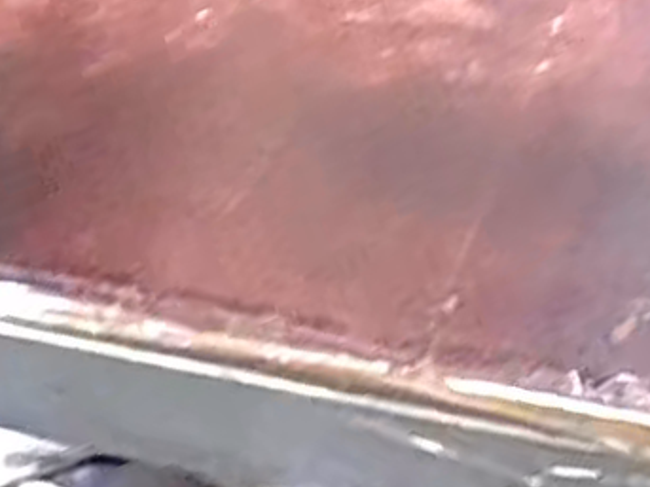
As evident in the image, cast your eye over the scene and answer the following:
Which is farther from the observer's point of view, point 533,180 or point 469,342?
point 533,180

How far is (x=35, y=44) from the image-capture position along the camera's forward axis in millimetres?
764

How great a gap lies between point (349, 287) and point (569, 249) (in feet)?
0.315

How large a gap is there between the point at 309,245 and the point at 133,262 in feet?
0.233

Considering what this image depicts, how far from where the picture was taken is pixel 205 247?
1.810ft

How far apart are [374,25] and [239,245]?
30.1cm

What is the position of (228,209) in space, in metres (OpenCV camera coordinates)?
(-0.040, -0.014, 0.584)

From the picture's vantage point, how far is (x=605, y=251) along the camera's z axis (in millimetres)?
575

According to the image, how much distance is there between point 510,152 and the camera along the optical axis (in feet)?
2.154

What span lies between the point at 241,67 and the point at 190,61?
0.027m

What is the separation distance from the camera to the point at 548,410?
47.6 cm

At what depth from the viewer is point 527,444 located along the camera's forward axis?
48.0 cm

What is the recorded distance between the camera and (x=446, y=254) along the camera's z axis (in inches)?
22.14

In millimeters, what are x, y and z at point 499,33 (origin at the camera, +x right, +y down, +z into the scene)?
(98, -118, 829)

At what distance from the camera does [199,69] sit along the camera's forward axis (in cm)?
73.3

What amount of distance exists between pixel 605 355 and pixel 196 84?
0.288 meters

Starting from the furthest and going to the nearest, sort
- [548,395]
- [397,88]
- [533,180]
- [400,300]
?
[397,88], [533,180], [400,300], [548,395]

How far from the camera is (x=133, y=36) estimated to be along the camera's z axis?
0.780 meters

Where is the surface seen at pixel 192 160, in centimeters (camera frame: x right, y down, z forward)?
(-5.9, -3.7, 62.8)

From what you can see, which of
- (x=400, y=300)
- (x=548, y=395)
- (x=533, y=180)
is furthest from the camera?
(x=533, y=180)

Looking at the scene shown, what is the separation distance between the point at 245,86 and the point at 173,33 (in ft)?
0.309

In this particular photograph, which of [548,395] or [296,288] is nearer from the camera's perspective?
[548,395]

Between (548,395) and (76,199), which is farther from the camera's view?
(76,199)
